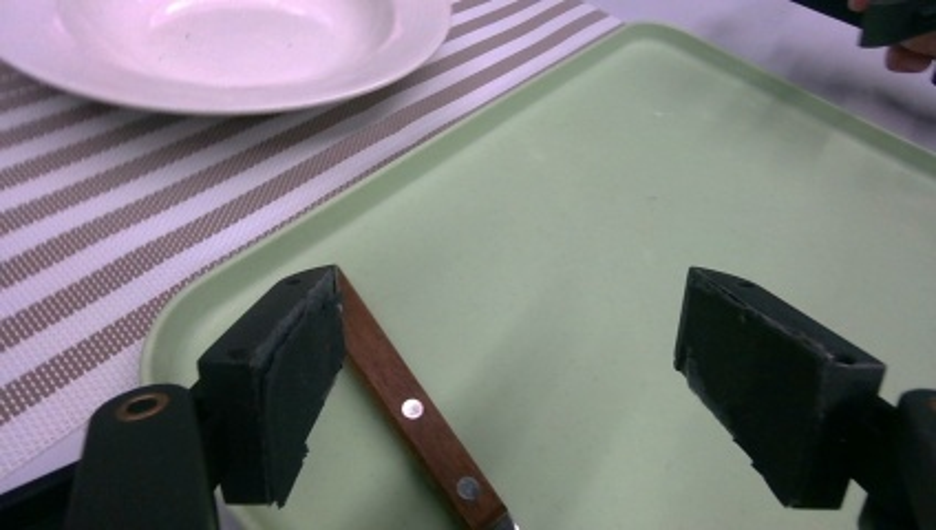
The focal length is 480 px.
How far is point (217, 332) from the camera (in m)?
0.158
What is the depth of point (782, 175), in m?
0.269
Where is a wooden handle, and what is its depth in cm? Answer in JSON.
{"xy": [407, 405], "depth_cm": 14.6}
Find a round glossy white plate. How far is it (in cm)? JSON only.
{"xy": [173, 56], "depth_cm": 23.7}
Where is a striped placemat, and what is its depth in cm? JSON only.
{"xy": [144, 193], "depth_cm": 19.1}
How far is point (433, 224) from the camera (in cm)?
20.4
